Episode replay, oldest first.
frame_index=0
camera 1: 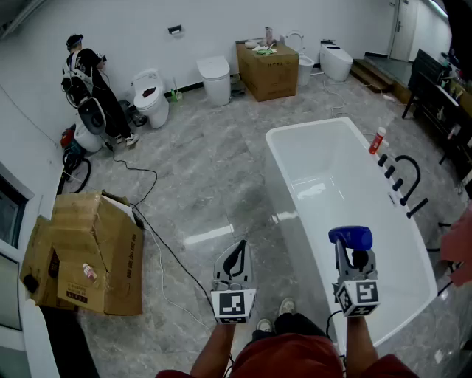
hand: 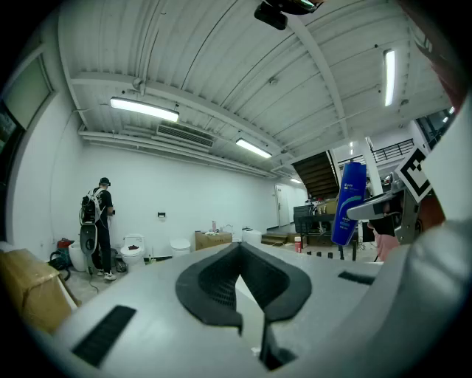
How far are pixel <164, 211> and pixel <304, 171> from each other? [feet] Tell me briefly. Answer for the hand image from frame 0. Approximately 15.7 feet.
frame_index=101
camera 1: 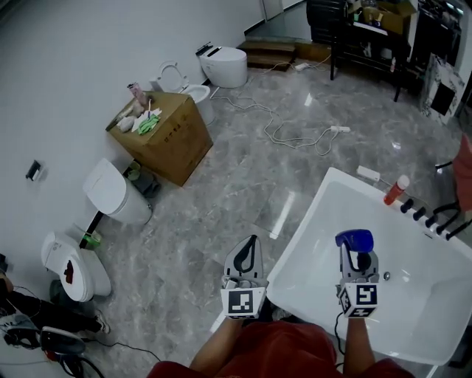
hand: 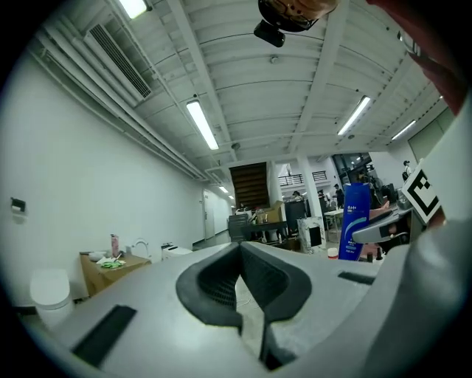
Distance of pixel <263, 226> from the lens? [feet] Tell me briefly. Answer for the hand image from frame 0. Looks like 13.8 feet.
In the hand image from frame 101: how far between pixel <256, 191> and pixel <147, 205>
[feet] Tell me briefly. Roughly 12.5 feet.
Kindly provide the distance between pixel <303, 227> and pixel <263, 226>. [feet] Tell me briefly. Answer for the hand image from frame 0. Approximately 5.2 feet.
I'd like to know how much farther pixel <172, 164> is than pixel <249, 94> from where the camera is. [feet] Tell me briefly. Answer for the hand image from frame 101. 3.5 feet farther.
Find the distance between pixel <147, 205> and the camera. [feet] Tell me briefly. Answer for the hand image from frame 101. Around 5.9 feet.
